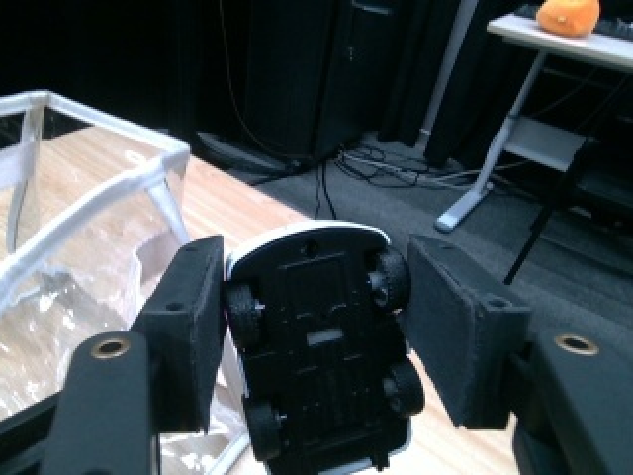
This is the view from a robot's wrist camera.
> Depth of the upturned toy car at pixel column 321, row 337 from the viewer? Roughly is fine.
0.09m
> What's the depth of point column 440, row 60 in this frame? Roughly is fine.
1.92m
> What's the distance from my viewpoint to point column 307, row 228? Roughly is fine.
0.09m
> Who is nearer to the camera, point column 222, row 141 or point column 420, row 301?
point column 420, row 301
> Relative to the camera, is point column 42, row 101 nearer than point column 317, row 78?
yes
> What is the distance between point column 222, row 141 and point column 440, row 60, measured point to point? Roughly is fine.
1.01m
> What's the distance from my viewpoint to point column 291, row 256? Roughly is fine.
0.09m
